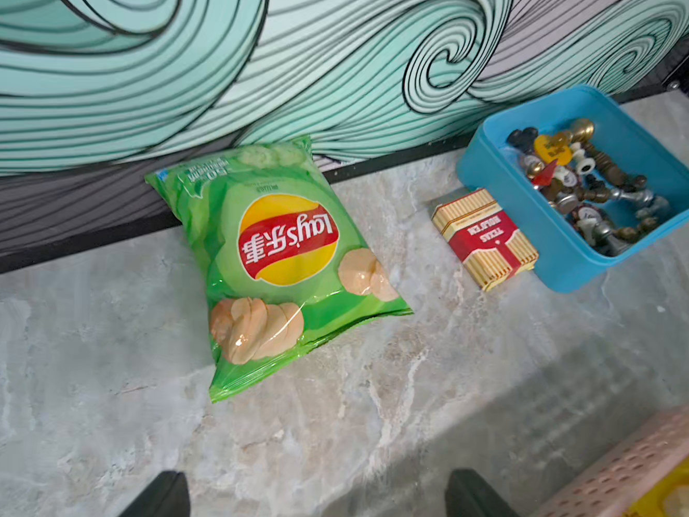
Depth to the shallow pink perforated plastic basket @ column 634, row 458, please. 253 mm.
From the fingertips, how far forward (along the gripper axis) is the small red-and-cream card box @ column 486, row 235? 279 mm.
Please say whether the small red-and-cream card box @ column 486, row 235 lies to the right of the robot's hand. Yes.
Do we move right or left to line up with the shallow pink perforated plastic basket @ column 634, row 458? Right.
